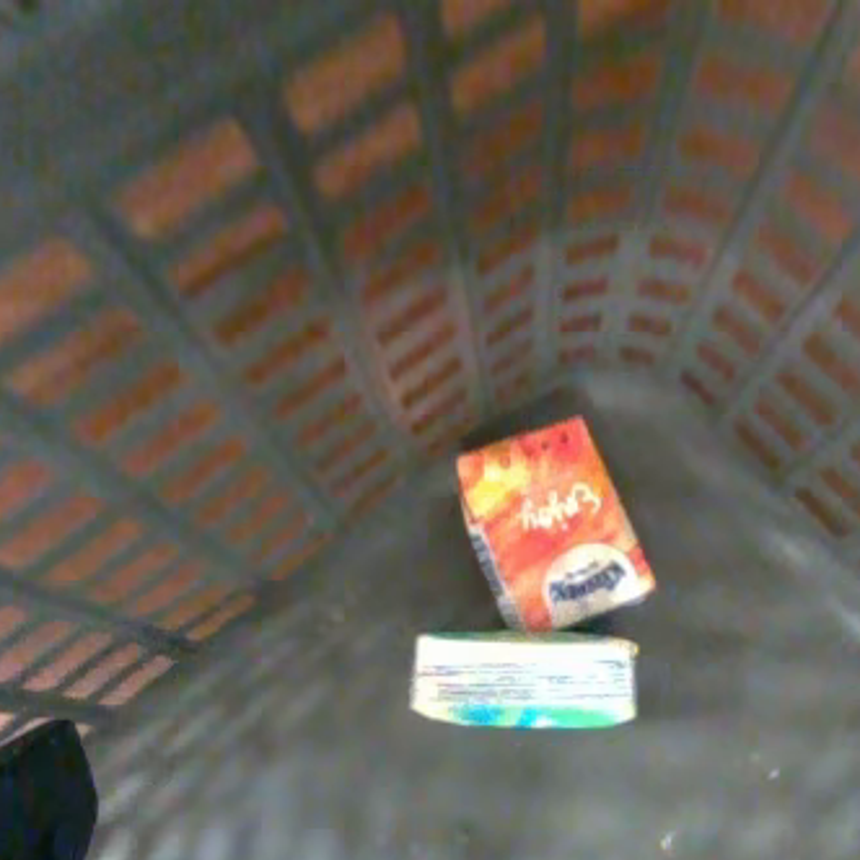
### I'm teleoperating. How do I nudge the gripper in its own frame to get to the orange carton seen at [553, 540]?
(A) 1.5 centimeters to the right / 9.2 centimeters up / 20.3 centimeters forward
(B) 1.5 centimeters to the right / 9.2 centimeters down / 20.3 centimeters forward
B

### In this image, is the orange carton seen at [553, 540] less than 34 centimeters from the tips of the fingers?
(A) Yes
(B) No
A

